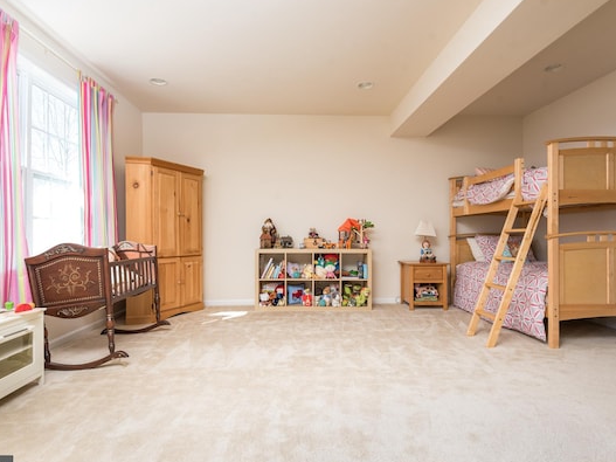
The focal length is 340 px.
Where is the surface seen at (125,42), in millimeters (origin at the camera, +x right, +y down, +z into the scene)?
(-1503, -1550, 2809)

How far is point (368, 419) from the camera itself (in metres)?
1.66

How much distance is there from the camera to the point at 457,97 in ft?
10.6

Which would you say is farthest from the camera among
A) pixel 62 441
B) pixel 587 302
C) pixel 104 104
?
pixel 104 104

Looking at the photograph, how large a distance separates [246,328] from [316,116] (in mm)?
2846

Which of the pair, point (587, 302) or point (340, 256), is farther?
point (340, 256)

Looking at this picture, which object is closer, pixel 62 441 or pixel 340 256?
pixel 62 441

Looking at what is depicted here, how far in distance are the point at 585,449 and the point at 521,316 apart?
66.1 inches

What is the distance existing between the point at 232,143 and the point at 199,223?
3.79 ft

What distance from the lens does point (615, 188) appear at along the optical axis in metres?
2.71

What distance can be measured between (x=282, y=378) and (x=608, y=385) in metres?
1.96

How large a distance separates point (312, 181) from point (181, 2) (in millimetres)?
2571

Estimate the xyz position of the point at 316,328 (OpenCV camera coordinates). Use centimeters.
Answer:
(8, 96, 334)

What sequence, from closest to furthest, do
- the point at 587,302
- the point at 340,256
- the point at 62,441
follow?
the point at 62,441 → the point at 587,302 → the point at 340,256

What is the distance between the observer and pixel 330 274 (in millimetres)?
4182

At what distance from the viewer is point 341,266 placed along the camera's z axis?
172 inches

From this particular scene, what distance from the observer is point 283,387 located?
201 cm

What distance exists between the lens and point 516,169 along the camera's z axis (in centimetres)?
319

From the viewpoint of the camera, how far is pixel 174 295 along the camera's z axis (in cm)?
380

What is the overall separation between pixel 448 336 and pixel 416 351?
1.88 feet

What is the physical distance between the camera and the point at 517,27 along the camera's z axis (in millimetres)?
2106

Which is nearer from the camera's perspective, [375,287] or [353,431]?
[353,431]

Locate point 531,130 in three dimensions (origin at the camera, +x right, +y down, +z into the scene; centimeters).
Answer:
(298, -134, 456)
